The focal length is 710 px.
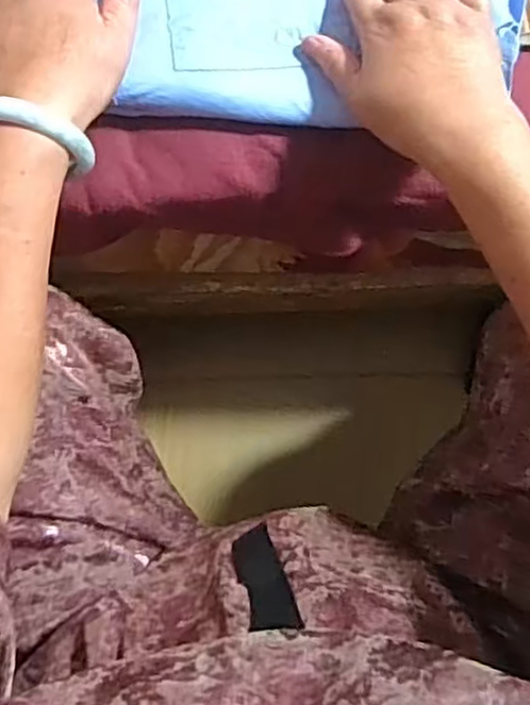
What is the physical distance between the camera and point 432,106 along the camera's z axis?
0.379 m

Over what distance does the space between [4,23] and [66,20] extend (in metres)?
0.036

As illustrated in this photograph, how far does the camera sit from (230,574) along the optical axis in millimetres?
452

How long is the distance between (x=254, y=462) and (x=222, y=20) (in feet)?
1.895

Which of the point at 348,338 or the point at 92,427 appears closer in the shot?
the point at 92,427

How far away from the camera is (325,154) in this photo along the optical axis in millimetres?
473

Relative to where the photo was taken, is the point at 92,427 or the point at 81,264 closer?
the point at 92,427

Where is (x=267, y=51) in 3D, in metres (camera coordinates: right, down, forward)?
(0.002, -0.194, 0.443)

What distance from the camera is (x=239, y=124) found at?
0.459m

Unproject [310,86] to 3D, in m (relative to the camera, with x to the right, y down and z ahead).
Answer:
(0.029, -0.171, 0.442)

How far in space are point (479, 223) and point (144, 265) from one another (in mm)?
309

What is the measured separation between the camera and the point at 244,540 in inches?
19.09

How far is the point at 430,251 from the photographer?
0.601 meters

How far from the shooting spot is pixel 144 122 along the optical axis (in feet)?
1.499

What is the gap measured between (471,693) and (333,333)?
1.945ft

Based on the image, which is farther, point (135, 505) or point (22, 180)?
point (135, 505)

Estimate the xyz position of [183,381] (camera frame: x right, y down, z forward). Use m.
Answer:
(-0.099, 0.033, 0.888)

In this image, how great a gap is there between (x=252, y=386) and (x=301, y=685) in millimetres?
571

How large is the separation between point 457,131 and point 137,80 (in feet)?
0.656

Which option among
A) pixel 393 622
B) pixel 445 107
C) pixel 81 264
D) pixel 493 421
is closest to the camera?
pixel 445 107

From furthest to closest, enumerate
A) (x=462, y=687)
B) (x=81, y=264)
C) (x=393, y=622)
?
(x=81, y=264)
(x=393, y=622)
(x=462, y=687)

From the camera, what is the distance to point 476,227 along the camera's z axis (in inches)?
15.14

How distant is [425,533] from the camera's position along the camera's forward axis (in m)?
0.523
